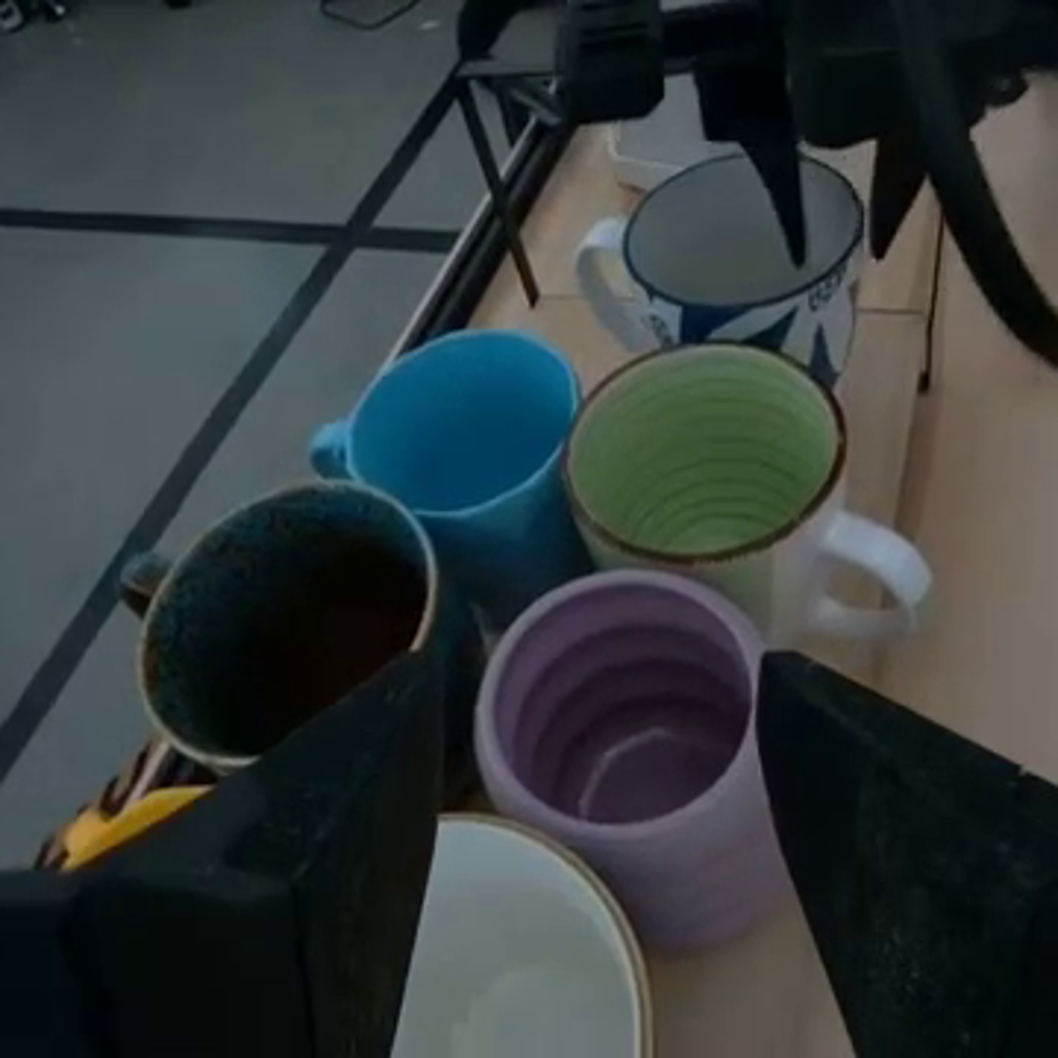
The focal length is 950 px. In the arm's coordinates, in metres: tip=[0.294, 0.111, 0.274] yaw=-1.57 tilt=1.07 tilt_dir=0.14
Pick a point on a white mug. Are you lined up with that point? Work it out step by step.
White mug: at (521, 947)
Going straight down, the gripper lands: below the image
Offset right in the image ≈ -0.047 m
Offset up in the image ≈ 0.014 m
Image right, in the arm's axes = (cos(yaw), sin(yaw)) = (cos(-1.57), sin(-1.57)) = (0.001, -1.000)
Image up, in the arm's axes = (-sin(yaw), cos(yaw)) = (1.000, 0.001)
Move = offset right × image right + offset up × image up = -0.047 × (0.001, -1.000) + 0.014 × (1.000, 0.001) = (0.014, 0.047) m
Goal = tip + move = (0.294, 0.111) + (0.014, 0.047) = (0.308, 0.158) m
Distance to move = √(0.014² + 0.047²) = 0.049 m
Lined up (within 0.02 m)? 0.049 ≥ 0.02, so no
